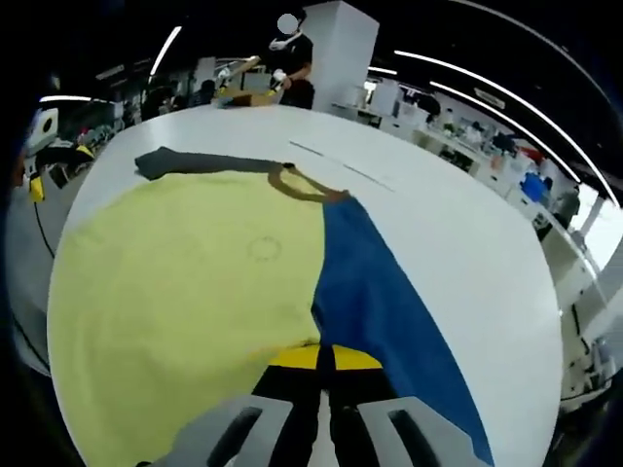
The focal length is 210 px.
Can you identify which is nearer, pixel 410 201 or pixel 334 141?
pixel 410 201

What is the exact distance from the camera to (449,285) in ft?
0.67

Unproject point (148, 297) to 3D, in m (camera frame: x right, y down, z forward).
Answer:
(-0.149, 0.040, 0.128)

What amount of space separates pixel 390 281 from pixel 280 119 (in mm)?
812

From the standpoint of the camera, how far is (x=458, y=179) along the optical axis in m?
0.55

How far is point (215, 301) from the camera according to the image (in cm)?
14.3

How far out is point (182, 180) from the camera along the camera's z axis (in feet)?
0.87

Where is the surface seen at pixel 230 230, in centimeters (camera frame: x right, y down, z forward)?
(-9.6, -2.1, 20.1)

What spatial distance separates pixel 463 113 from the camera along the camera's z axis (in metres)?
3.81

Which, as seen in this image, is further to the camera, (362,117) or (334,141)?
(362,117)

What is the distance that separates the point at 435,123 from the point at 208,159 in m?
5.37

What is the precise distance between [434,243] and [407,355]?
0.579ft

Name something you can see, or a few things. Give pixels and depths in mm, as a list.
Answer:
- brown cardboard box [243, 95]: 939 mm
- blue sleeve [380, 302]: 168 mm

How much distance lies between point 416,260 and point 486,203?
47.5cm

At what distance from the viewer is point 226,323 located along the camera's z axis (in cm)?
13.2

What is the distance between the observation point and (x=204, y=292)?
0.15 meters

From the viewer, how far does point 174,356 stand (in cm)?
10.3

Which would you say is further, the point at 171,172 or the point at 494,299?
the point at 171,172
